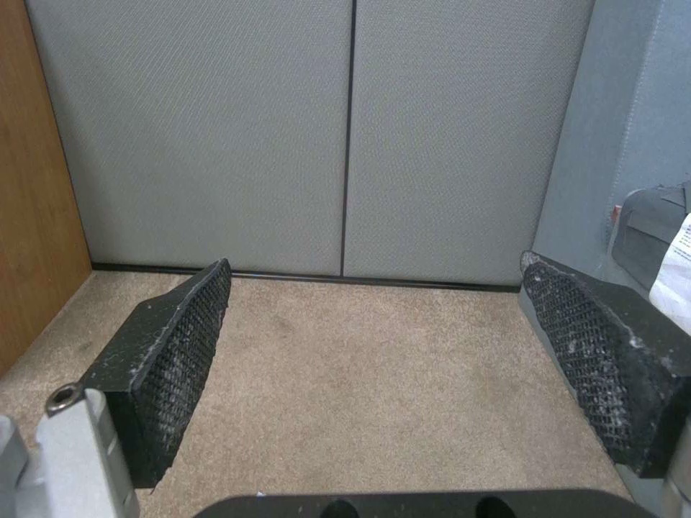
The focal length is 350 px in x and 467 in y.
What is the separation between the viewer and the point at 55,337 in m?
0.627

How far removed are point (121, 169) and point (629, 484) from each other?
95.7 centimetres

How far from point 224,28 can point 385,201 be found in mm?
381

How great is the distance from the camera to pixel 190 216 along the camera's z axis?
2.409 feet

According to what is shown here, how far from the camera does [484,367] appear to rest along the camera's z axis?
636 mm

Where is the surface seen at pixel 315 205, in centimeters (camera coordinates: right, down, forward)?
(-6.4, -8.3, 72.9)

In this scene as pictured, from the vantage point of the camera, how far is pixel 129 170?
2.300 feet

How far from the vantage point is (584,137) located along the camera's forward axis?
60.2 centimetres

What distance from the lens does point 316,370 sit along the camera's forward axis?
1.976ft

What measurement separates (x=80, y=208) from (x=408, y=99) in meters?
0.695

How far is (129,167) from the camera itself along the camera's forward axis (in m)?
0.699

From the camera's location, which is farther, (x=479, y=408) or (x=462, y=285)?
(x=462, y=285)

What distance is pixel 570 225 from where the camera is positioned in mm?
631

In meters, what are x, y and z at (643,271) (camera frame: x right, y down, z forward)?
(0.369, 0.012, 0.434)

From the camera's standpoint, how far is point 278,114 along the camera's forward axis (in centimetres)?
66.3

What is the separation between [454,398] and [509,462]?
10.6 centimetres

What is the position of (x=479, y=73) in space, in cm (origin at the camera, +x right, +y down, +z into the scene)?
(24.1, -25.3, 63.8)

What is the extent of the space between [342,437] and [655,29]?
23.79 inches

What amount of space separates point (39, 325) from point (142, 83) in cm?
38.0
